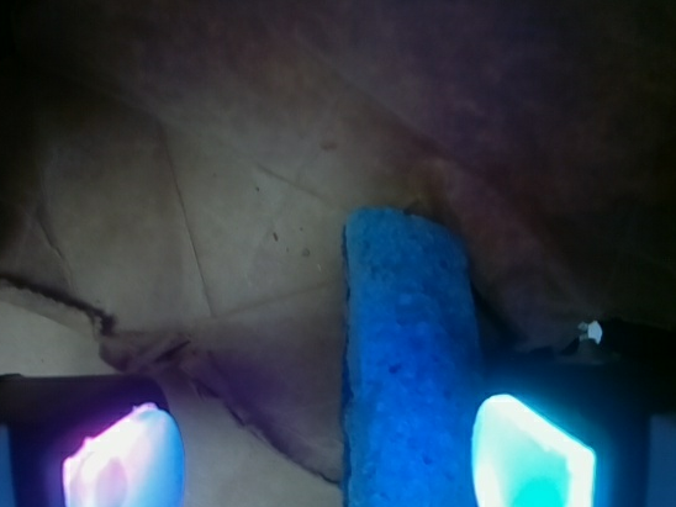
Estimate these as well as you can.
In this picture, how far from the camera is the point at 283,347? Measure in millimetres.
101 mm
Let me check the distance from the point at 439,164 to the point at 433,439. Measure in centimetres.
6.1 cm
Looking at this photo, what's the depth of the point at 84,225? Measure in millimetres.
93 mm
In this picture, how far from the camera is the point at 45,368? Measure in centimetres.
9.1 cm
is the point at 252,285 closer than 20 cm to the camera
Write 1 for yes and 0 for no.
1
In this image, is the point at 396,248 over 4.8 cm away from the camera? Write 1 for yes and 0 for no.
1
